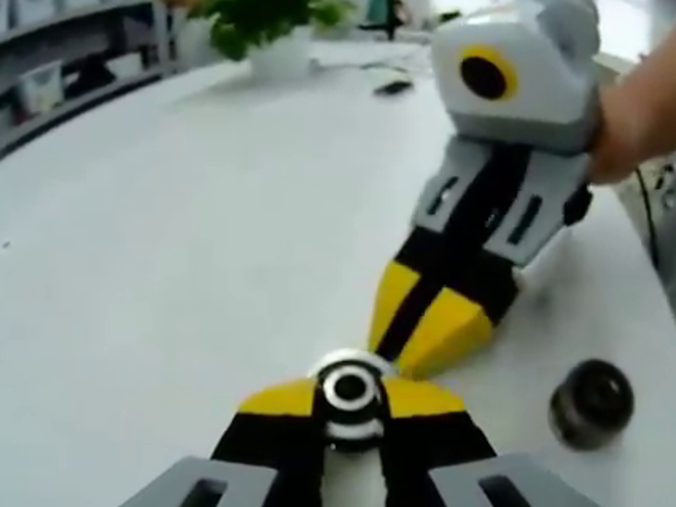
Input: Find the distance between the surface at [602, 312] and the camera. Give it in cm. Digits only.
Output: 16.2
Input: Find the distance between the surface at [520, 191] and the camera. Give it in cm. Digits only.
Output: 13.5
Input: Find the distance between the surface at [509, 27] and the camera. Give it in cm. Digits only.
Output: 9.8
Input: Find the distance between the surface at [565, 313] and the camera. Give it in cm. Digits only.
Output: 16.6
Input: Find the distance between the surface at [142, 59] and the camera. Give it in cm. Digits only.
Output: 193.0
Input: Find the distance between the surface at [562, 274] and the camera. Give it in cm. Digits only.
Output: 19.1
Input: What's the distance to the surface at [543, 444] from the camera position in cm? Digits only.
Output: 11.1
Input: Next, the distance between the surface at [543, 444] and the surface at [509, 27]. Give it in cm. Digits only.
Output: 17.5
